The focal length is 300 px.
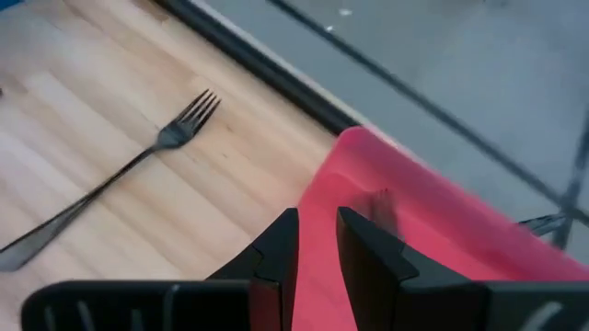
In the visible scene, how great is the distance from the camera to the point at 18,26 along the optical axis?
29.1cm

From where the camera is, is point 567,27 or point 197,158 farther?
point 567,27

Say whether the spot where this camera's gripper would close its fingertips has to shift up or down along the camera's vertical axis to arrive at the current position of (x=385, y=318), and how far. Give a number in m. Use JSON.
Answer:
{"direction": "down", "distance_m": 0.017}

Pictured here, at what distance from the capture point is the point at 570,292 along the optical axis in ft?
0.114

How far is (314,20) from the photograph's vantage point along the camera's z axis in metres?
1.534

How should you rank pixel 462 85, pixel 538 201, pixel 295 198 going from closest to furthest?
pixel 295 198, pixel 538 201, pixel 462 85

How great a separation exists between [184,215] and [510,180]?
1.553 meters

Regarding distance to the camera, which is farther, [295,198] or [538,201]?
[538,201]

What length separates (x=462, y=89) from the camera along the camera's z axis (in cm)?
153.2

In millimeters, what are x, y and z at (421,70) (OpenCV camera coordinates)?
(670, -507, 1533)

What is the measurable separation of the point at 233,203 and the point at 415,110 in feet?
4.456

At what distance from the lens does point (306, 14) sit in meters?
1.544

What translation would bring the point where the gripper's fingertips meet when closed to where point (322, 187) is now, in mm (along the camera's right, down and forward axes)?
(18, -1, 174)

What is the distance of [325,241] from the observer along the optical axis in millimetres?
262

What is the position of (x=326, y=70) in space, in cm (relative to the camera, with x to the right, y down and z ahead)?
(16.0, -46.5, 141.3)

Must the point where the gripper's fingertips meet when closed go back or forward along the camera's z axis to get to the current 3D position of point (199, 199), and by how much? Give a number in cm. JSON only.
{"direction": "forward", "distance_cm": 14.7}

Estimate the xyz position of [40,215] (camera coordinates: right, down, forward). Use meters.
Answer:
(-0.195, 0.037, 0.229)

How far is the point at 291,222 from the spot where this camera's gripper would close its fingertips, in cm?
2.4

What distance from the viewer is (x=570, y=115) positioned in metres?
1.598

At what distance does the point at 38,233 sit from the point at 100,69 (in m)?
0.161

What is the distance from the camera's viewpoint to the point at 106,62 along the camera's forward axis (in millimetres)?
293

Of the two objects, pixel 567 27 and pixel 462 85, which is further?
pixel 567 27

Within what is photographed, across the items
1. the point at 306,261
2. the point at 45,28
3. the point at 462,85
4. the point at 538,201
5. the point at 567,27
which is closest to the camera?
the point at 306,261

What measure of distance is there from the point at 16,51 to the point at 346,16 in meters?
1.593

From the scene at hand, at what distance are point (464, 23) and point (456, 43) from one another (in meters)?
0.202

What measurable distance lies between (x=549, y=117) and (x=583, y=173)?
0.323 m

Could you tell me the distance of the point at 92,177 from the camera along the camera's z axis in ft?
0.811
